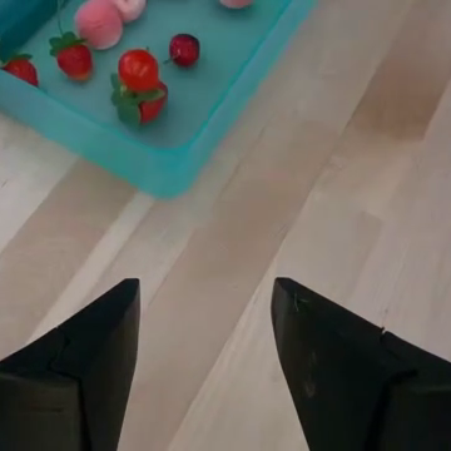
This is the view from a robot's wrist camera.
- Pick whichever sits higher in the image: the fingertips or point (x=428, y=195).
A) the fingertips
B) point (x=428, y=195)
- B
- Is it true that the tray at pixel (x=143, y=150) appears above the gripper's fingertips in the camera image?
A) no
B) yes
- B
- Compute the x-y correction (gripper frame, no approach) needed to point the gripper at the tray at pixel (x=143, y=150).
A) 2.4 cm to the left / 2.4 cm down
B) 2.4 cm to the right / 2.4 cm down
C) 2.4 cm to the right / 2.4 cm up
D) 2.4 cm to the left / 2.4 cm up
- D
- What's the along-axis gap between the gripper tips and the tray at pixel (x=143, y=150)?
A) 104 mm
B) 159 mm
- A
